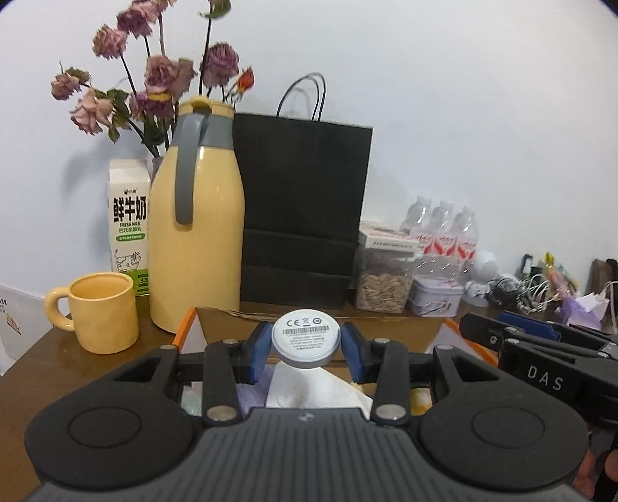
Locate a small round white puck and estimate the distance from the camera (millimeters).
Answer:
(306, 336), 142 millimeters

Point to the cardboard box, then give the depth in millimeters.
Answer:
(216, 328), 313 millimeters

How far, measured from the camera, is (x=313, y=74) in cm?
50.8

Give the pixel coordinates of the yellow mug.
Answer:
[102,313]

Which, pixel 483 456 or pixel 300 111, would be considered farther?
pixel 300 111

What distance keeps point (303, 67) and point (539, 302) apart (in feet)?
2.715

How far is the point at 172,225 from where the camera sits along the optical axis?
317 mm

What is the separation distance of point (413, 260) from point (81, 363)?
0.524 m

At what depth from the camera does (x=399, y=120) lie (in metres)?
0.549

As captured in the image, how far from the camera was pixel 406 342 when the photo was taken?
35.9 centimetres

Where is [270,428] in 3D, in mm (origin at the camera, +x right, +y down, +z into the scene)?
(-8, 37, 54)

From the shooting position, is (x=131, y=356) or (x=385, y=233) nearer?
(x=131, y=356)

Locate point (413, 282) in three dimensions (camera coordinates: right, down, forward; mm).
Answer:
(214, 50, 549)

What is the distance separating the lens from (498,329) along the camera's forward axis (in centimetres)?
14.2

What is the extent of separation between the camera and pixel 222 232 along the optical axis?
1.147 feet

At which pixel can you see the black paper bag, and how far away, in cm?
(305,208), 47.8 cm

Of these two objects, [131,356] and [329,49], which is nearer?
[131,356]

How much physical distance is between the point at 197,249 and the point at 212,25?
0.513m

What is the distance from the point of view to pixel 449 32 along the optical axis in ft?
1.577

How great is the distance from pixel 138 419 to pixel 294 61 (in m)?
0.629

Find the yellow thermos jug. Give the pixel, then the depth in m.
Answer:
[197,231], 0.327 m

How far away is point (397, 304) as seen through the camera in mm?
518
